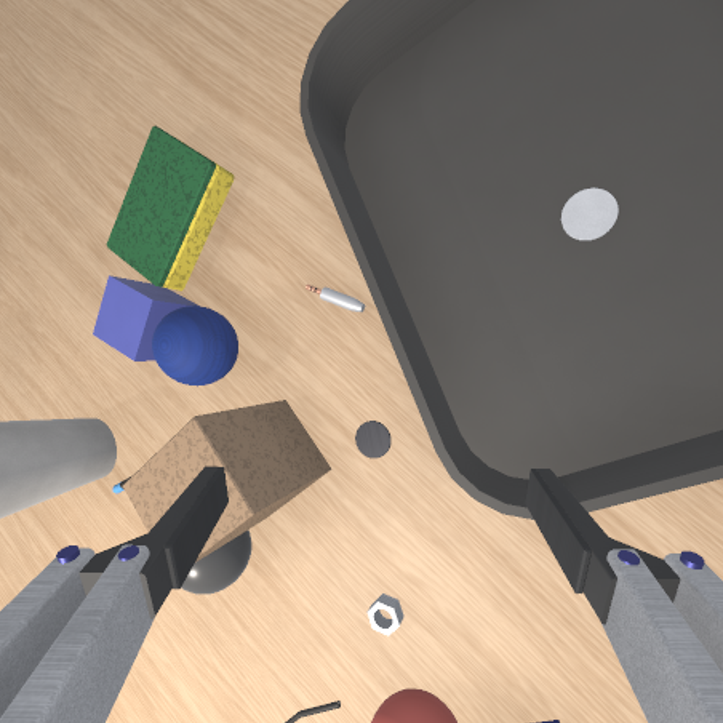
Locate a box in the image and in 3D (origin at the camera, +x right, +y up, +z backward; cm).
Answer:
(250, 458), at (-6.0, -5.3, -21.8)

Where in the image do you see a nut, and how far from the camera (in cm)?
[383, 621], 25.4 cm

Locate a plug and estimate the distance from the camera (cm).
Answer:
(338, 298), 25.9 cm

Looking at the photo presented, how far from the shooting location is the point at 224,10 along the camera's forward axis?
0.300m

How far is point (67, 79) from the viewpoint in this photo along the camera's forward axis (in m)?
0.364

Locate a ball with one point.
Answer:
(195, 346)

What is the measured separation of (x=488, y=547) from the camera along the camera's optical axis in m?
0.233

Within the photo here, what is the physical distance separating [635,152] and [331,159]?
154 mm

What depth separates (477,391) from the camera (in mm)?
232

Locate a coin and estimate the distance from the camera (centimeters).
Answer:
(373, 439), 25.8 centimeters

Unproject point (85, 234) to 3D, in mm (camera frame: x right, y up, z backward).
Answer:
(-237, 108, -360)

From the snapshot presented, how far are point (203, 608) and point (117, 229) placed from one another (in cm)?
30.0

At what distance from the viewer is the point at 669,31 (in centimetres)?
19.7

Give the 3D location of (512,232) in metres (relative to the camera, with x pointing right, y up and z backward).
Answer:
(0.083, 0.070, -0.224)

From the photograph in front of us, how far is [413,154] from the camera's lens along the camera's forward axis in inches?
9.66

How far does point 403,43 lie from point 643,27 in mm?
120

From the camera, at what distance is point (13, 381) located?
40.4 centimetres

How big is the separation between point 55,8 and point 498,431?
19.72 inches

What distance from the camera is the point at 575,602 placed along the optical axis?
8.48 inches

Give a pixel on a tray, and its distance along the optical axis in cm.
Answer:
[549,114], 21.7 cm
